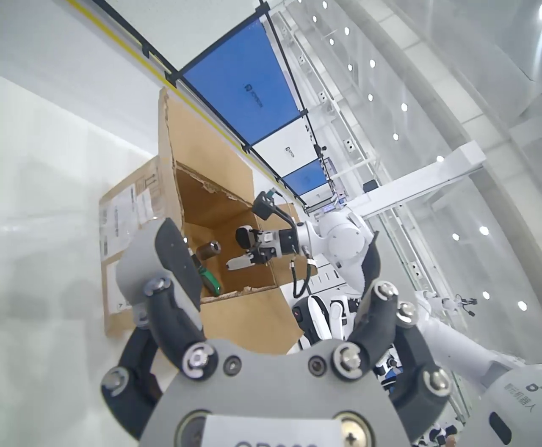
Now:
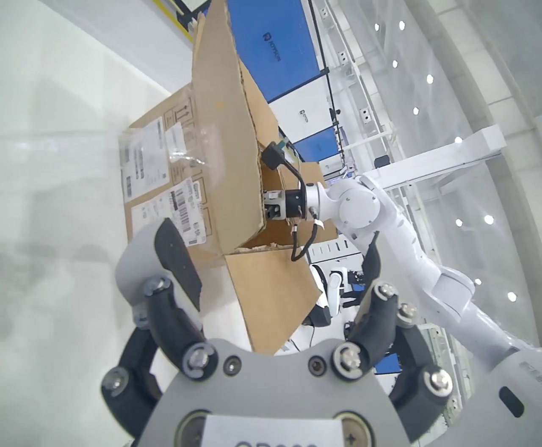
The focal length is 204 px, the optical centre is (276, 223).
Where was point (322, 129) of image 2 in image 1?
[309, 162]
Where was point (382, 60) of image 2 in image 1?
[359, 95]
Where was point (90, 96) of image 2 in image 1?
[73, 169]
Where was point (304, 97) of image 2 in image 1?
[289, 135]
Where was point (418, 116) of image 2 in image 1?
[399, 141]
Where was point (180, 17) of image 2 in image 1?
[168, 76]
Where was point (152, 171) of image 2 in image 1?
[125, 231]
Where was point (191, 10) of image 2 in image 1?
[178, 69]
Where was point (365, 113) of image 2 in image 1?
[348, 143]
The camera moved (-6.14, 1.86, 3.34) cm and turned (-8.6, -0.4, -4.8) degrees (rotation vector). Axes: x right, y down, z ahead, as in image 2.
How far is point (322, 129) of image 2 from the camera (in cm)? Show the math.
Same point in image 1: (309, 162)
Lens distortion: small
With the camera's turn undone = (309, 162) rotated by (8.6, 0.4, 4.8) degrees = (319, 130)
Shift in x = 319 - 322 = -3 px, too small to triangulate
Estimated depth ≈ 395.5 cm
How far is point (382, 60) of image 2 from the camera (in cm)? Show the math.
Same point in image 1: (359, 95)
Lens distortion: too large to triangulate
Estimated depth ≈ 616.7 cm
